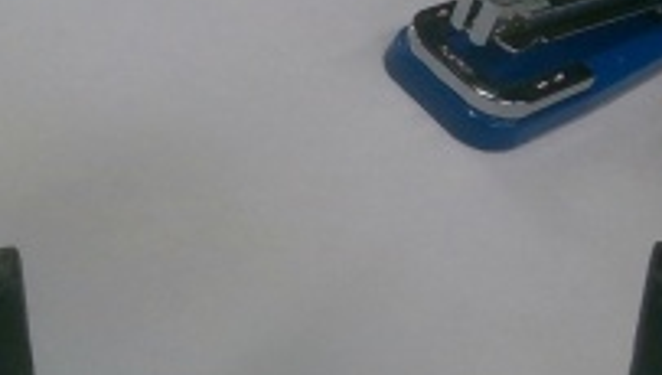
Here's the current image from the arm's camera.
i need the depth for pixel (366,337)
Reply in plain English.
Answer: Close to 180 mm.
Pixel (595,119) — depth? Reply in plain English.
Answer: Roughly 259 mm.
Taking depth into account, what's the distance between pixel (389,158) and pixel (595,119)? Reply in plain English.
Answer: About 82 mm.
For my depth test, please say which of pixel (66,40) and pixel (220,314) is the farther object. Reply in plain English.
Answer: Pixel (66,40) is farther.
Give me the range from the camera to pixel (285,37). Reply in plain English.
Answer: The camera is 256 mm from pixel (285,37).
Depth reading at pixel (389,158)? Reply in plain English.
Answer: Somewhere near 226 mm.
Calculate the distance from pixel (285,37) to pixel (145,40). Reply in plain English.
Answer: roughly 50 mm
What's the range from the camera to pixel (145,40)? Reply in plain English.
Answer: Somewhere near 241 mm.
